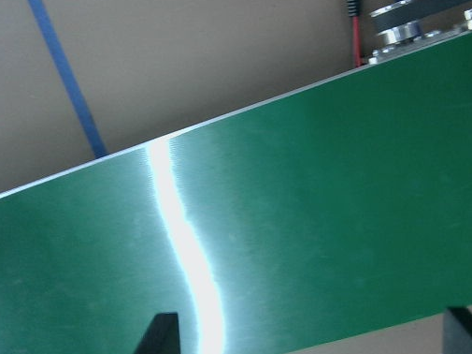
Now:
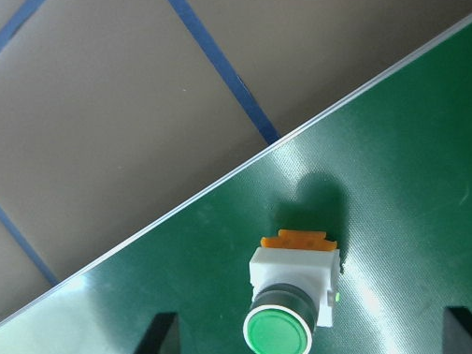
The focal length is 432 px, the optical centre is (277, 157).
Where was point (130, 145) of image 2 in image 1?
out of view
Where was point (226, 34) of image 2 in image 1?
[81, 61]
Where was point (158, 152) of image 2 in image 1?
out of view
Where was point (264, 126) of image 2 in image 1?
[96, 145]
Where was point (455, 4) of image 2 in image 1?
[261, 92]
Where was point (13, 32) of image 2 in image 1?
out of view
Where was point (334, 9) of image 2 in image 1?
[172, 69]
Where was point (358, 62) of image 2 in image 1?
[183, 114]
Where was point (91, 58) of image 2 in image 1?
out of view
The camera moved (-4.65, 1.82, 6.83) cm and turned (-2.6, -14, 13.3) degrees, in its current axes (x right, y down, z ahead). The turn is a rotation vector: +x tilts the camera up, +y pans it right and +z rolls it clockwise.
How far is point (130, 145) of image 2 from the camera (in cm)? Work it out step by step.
In image 1: out of view, so can't triangulate
Estimated depth: about 31.6 cm
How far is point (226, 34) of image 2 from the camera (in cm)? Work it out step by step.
In image 1: (81, 61)
Lens distortion: small
With the camera's turn undone = (81, 61) rotated by (2.6, 14, -13.3) degrees = (178, 82)
Shift in x = 178 - 226 = -48 px
Pixels from centre = 178 - 277 = -99 px
Depth = (focal length * move right - pixels from centre * move ahead) / shift = (432 * (-4.65) - (-99) * 6.83) / (-48) = (-2008.8 - (-676.17)) / (-48) = -1332.63 / (-48) = 27.8 cm
